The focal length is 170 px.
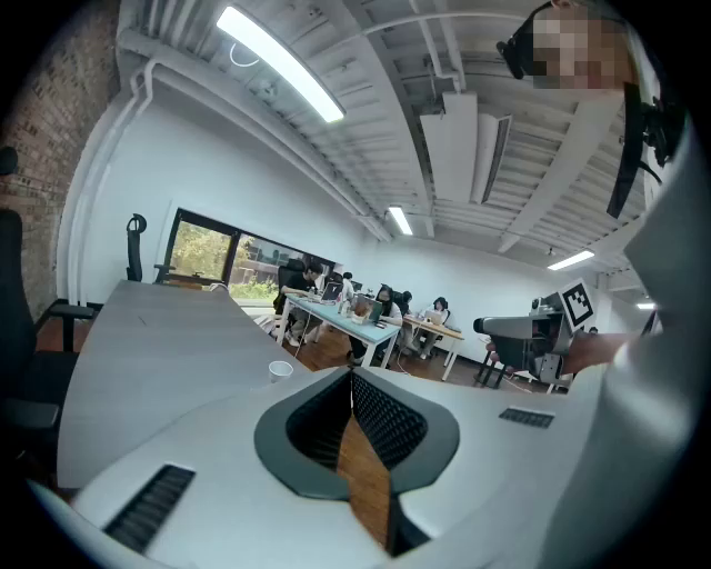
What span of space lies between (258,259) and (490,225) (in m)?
4.571

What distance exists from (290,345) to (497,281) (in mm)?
4482

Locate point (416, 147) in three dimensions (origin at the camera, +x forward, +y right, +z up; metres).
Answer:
(1.599, 0.751, 1.597)

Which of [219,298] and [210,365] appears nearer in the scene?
[210,365]

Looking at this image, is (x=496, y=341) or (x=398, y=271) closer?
(x=496, y=341)

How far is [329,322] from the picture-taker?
1525mm

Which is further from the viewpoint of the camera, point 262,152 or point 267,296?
point 267,296

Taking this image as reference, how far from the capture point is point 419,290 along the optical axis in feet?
13.264

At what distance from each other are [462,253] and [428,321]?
7.331ft

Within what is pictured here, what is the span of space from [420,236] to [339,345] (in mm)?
3426

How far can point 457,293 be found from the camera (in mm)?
3628

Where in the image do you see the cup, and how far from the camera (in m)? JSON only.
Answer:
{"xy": [280, 368], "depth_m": 0.483}

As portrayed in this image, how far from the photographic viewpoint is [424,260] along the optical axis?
13.438 ft

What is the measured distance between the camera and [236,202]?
184.7 cm

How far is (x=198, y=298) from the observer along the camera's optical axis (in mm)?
853

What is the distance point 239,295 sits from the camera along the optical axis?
2.411 meters

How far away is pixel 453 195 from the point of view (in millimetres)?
2030

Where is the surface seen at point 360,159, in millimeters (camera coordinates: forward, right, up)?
(2317, 127, 1949)
